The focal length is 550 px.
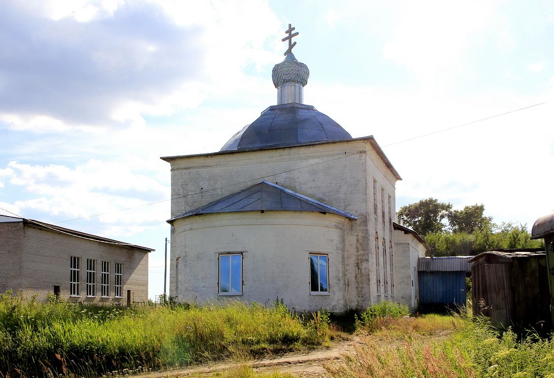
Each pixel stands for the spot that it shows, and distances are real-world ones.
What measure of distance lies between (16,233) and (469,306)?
56.7 feet

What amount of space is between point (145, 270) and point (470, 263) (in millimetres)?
21062

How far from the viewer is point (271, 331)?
38.3ft

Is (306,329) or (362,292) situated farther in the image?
(362,292)

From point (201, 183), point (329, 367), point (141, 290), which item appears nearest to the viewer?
point (329, 367)

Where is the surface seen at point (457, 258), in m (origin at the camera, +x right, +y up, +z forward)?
(9.73, -3.76, 29.47)

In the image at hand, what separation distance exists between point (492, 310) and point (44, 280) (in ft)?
55.3

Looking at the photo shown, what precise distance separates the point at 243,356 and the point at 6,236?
46.2 feet

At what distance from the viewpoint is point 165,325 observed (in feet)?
37.6

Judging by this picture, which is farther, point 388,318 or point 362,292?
point 362,292

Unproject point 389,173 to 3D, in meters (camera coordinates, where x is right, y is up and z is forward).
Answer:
(4.97, 0.66, 24.06)

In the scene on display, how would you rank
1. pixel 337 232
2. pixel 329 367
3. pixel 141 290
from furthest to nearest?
pixel 141 290
pixel 337 232
pixel 329 367

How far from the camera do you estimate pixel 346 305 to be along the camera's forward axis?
59.1 ft

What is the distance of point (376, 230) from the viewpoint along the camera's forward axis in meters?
20.5

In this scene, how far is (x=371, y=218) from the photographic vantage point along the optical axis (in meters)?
19.5

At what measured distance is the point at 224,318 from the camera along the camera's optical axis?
12.1 m

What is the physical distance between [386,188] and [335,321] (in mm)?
8635

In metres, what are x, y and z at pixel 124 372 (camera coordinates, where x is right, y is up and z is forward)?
(-2.78, -3.34, 9.95)

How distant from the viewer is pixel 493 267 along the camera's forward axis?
12.4 metres

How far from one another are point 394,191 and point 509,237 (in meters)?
22.6

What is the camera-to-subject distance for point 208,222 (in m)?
17.3

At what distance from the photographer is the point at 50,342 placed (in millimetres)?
10953

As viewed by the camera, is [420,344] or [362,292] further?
[362,292]
